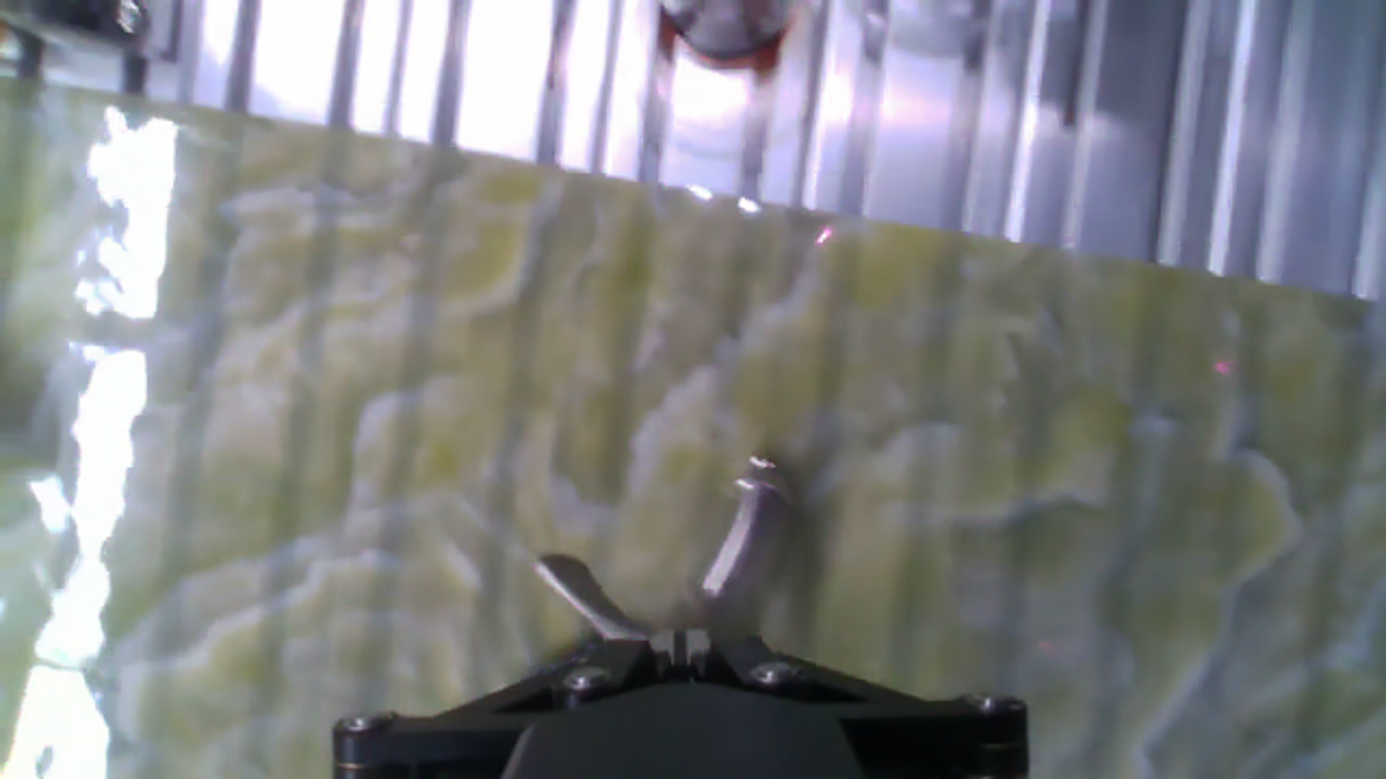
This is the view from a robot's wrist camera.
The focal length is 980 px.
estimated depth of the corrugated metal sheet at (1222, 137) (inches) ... 14.7
